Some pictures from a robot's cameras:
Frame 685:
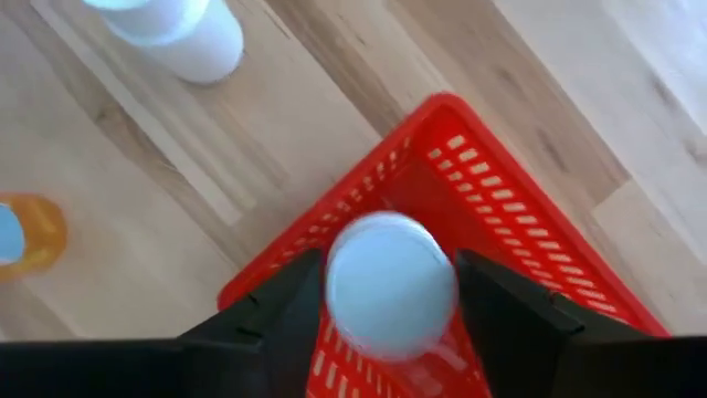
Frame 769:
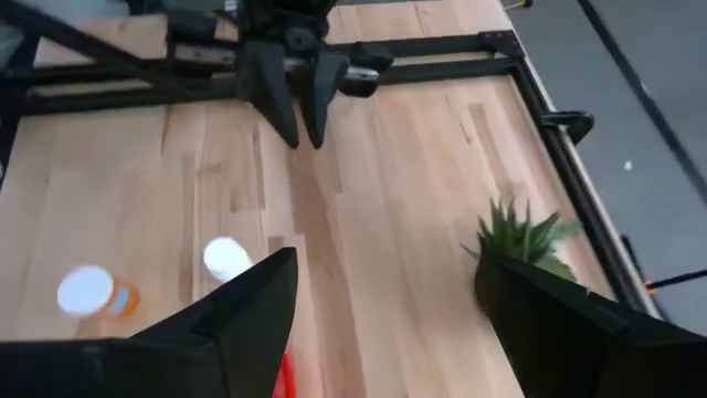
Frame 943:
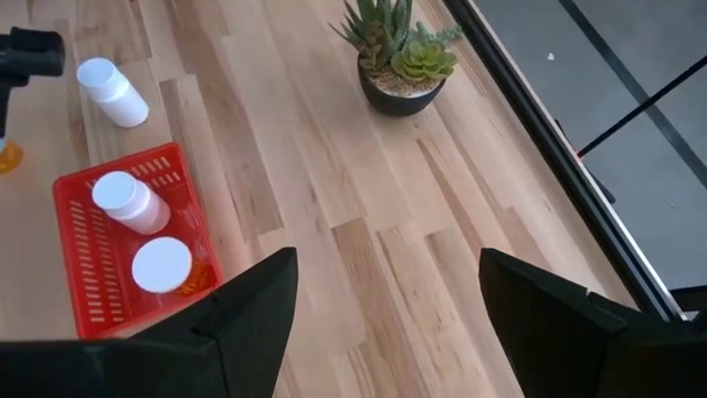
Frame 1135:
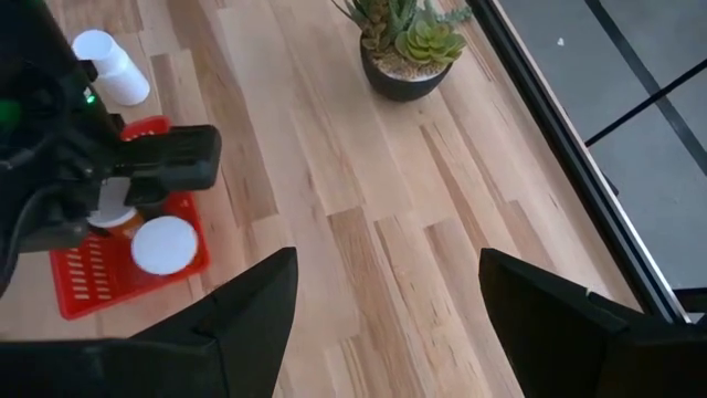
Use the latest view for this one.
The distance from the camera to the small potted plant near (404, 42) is 360 mm.
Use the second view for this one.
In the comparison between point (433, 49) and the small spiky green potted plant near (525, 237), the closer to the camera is the small spiky green potted plant near (525, 237).
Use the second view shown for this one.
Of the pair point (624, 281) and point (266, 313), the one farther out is point (624, 281).
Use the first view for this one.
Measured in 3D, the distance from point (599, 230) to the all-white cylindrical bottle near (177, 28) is 215 mm.
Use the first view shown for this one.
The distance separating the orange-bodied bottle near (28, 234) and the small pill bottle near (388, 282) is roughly 166 mm.
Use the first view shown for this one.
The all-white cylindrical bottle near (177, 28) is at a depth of 125 mm.
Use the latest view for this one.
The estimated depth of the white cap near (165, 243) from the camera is 281 mm.
